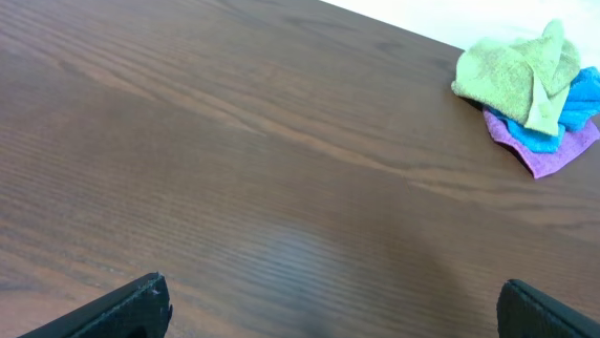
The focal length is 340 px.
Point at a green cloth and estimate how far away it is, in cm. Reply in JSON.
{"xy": [516, 76], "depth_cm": 39.6}
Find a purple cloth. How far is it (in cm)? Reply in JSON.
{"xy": [544, 164], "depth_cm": 38.5}
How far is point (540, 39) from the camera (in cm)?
39.8
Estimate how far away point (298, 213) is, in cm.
27.2
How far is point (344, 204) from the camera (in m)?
0.290
